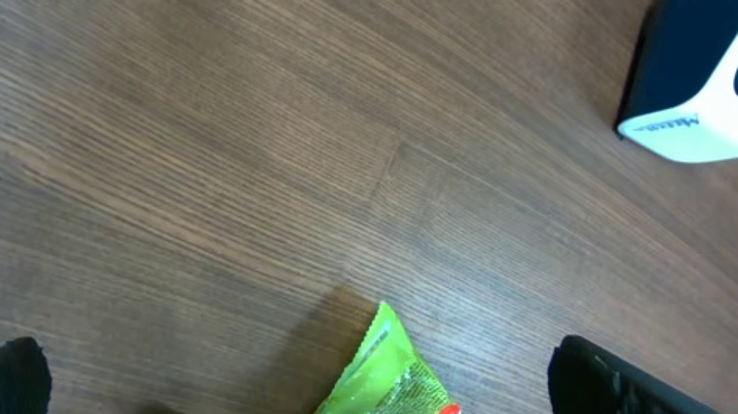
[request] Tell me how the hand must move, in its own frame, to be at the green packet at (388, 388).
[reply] right by 1.8 in, down by 5.5 in, forward by 4.7 in
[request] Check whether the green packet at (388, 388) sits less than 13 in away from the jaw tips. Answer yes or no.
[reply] yes
